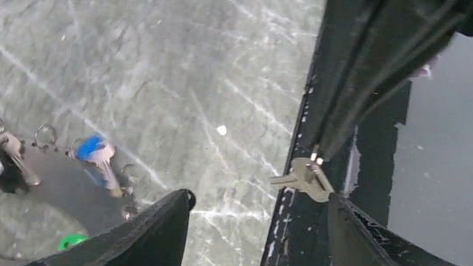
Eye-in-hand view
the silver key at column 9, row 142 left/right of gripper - left
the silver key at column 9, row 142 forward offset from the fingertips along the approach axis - 13cm
